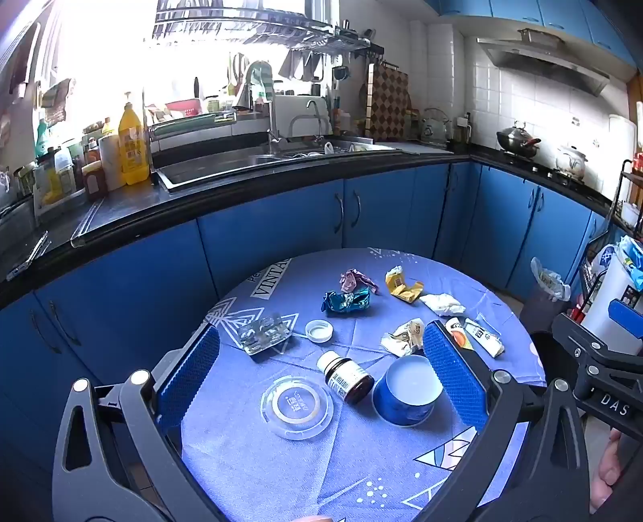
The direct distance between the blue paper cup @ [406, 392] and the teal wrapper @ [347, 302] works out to nineteen centimetres.
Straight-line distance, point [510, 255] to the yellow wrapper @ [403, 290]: one hundred twenty-five centimetres.
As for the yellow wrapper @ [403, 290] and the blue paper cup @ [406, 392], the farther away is the yellow wrapper.
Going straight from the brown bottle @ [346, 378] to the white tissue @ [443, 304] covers twenty-three centimetres.
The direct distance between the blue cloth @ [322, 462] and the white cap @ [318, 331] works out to twenty centimetres.
